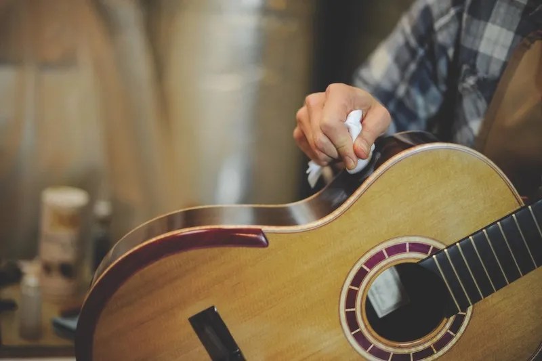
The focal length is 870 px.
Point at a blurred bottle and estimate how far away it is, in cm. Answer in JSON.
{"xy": [61, 240], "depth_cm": 134.6}
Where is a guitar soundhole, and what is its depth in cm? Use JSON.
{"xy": [405, 303], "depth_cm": 94.0}
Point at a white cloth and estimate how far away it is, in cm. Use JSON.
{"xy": [353, 133], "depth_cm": 91.4}
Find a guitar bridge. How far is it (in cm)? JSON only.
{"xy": [215, 336], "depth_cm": 86.5}
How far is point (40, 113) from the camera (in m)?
1.437
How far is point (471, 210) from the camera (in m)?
0.899
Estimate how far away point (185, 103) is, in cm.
149.4
